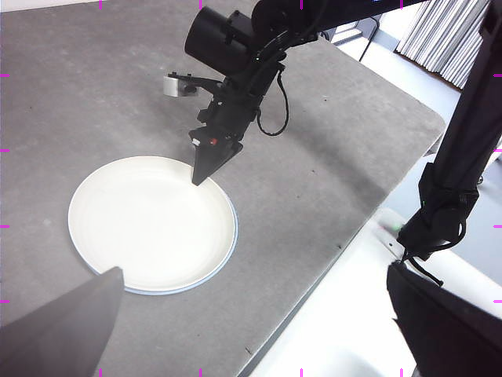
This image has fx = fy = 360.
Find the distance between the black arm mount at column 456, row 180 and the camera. The black arm mount at column 456, row 180 is at a depth of 0.491 m.
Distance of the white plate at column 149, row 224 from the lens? Measured from the camera, the white plate at column 149, row 224 is 0.477 m away.
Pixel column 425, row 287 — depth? Pixel column 425, row 287 appears at a camera distance of 0.101 m.
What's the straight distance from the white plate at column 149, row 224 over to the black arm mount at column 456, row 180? In the real scene, the white plate at column 149, row 224 and the black arm mount at column 456, row 180 are separated by 0.421 m, point to point.
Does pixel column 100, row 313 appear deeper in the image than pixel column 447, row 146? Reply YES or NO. NO
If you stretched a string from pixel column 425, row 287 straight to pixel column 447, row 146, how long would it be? The actual distance between pixel column 425, row 287 and pixel column 447, row 146 is close to 0.437 m.
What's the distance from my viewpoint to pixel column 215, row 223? The estimated depth of pixel column 215, row 223 from the camera is 0.502 m.
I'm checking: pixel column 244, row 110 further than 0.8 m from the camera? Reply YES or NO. NO
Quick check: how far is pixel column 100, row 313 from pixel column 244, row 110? The estimated distance from pixel column 244, row 110 to pixel column 100, row 313 is 0.388 m.
